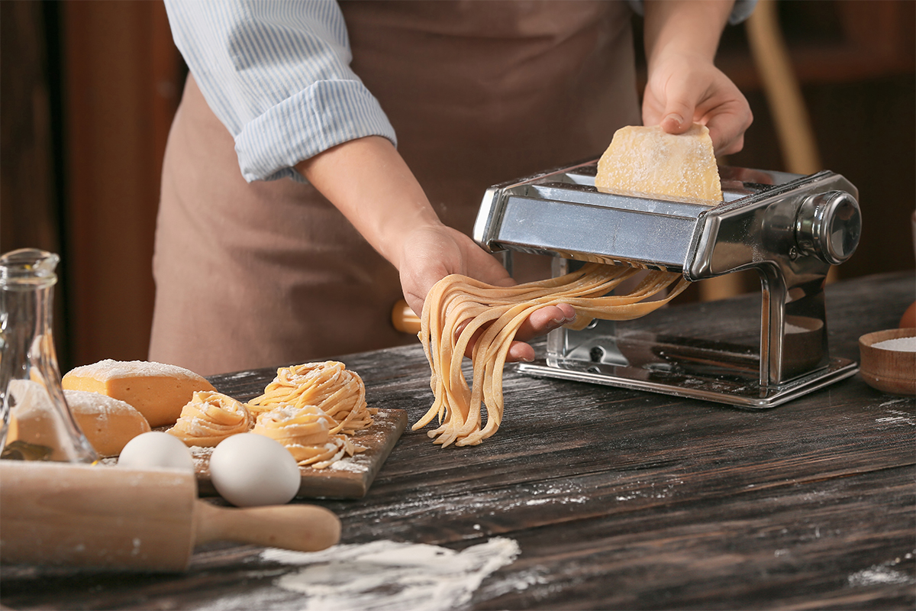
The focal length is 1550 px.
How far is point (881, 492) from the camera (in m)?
0.891
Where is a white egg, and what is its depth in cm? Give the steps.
Location: (253, 471)
Edge pixels: (210, 459), (301, 483)
Size in pixels = √((301 - 210)² + (483 - 459)²) = 94 px
Real size ≈ 5.3 cm
Depth = focal length × real size / size in pixels = 1550 × 5.3 / 94 = 87.4 cm
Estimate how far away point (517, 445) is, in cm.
97.4
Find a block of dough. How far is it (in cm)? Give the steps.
Location: (140, 386)
Edge pixels: (67, 373), (214, 390)
Size in pixels = √((214 - 67)² + (390 - 373)²) = 148 px
Real size ≈ 9.4 cm
Depth = focal length × real size / size in pixels = 1550 × 9.4 / 148 = 98.4 cm
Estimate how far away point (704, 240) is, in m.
0.999
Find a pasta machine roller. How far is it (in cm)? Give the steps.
Location: (696, 251)
Edge pixels: (476, 240), (823, 298)
Size in pixels = √((823 - 476)² + (298 - 240)²) = 352 px
Real size ≈ 24.3 cm
Depth = focal length × real size / size in pixels = 1550 × 24.3 / 352 = 107.0 cm
